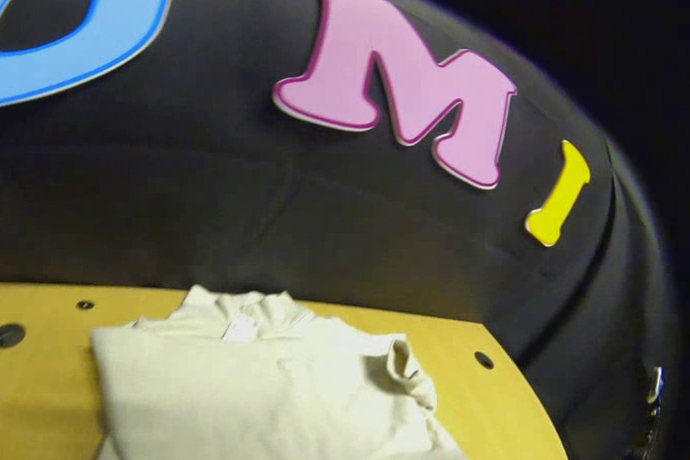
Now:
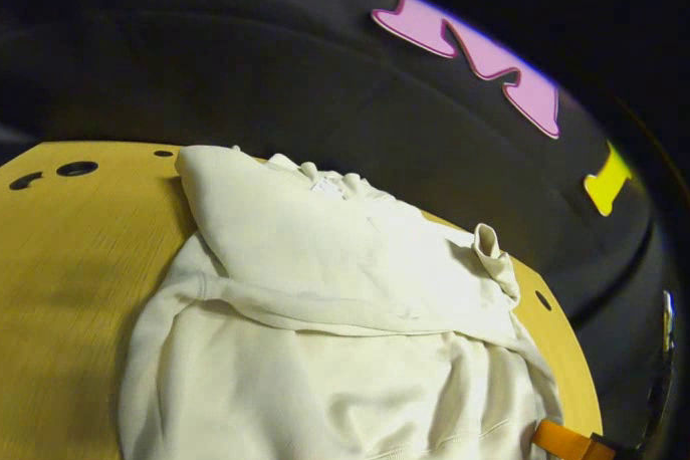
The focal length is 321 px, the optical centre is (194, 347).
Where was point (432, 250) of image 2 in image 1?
[344, 378]
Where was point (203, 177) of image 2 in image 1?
[111, 368]
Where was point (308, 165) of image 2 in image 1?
[224, 297]
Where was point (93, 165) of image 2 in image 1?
[22, 330]
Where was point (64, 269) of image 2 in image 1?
out of view
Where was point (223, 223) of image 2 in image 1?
[130, 424]
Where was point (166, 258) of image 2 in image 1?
[89, 454]
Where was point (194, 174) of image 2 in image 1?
[103, 363]
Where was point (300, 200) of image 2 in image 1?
[205, 367]
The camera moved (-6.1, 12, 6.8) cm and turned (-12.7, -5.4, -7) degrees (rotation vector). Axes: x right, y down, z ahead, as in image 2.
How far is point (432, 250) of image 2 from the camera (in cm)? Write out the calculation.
In image 1: (344, 378)
Lens distortion: too large to triangulate
Estimated depth ≈ 28.9 cm
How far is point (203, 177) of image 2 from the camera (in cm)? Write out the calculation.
In image 1: (111, 368)
Lens distortion: too large to triangulate
Estimated depth ≈ 25.5 cm
